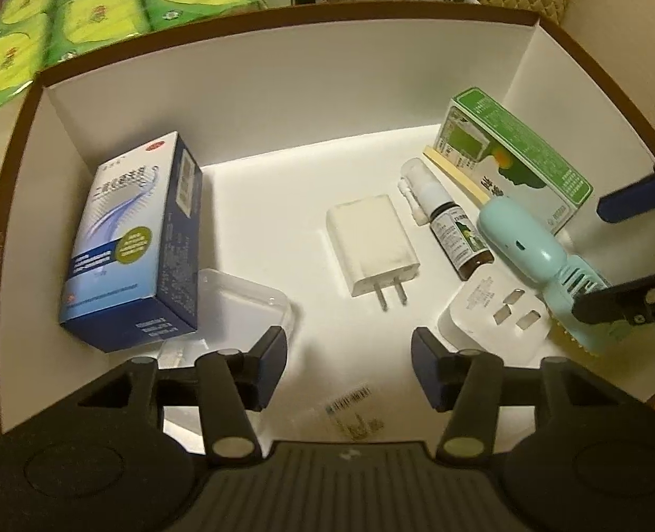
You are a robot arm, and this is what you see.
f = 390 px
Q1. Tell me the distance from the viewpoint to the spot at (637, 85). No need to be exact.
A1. roughly 22 in

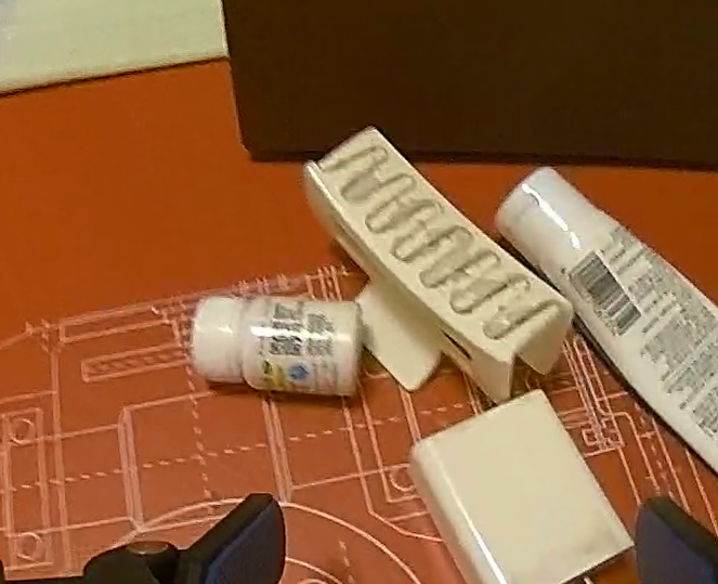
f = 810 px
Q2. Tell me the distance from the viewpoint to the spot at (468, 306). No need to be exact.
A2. roughly 8 in

